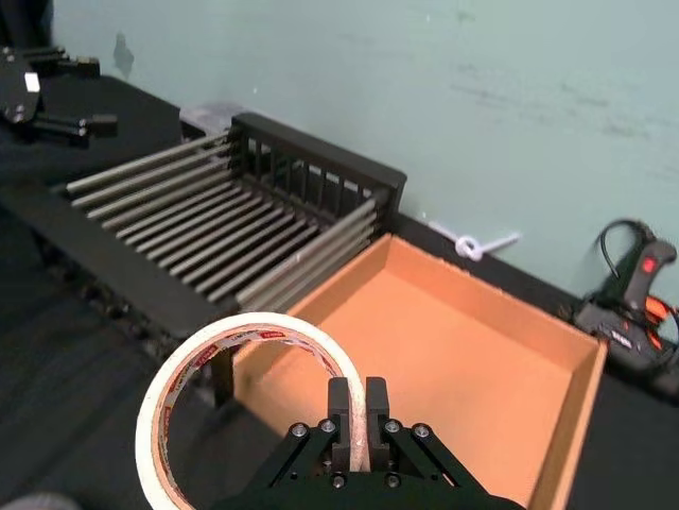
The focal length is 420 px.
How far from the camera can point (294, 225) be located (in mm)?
446

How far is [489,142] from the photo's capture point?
1.347 ft

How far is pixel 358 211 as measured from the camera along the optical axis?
0.352 m

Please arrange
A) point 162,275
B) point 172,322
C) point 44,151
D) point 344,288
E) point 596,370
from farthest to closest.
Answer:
point 44,151, point 344,288, point 596,370, point 162,275, point 172,322

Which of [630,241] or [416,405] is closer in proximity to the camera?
[416,405]

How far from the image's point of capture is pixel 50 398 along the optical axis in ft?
0.899

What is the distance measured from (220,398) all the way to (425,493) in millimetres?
195

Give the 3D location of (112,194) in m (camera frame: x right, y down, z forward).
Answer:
(-0.207, -0.060, 0.376)

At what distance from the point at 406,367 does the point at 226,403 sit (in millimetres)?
138

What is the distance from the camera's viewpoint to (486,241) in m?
0.460

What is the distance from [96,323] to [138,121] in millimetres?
439

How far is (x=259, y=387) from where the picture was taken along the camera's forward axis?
0.260 m

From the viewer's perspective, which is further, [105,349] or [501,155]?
[501,155]

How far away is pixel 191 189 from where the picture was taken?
450 mm

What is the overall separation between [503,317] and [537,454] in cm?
11.4

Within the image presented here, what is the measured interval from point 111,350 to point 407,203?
13.65 inches

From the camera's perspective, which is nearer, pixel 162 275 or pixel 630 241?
pixel 162 275

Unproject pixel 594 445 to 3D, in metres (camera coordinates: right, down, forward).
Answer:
(0.179, 0.131, 0.293)

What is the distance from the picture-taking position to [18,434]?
0.835 feet

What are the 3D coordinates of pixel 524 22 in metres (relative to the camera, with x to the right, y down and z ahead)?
(0.154, -0.201, 0.349)

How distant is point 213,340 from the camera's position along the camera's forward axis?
18.8 cm

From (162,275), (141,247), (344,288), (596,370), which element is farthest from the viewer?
(141,247)
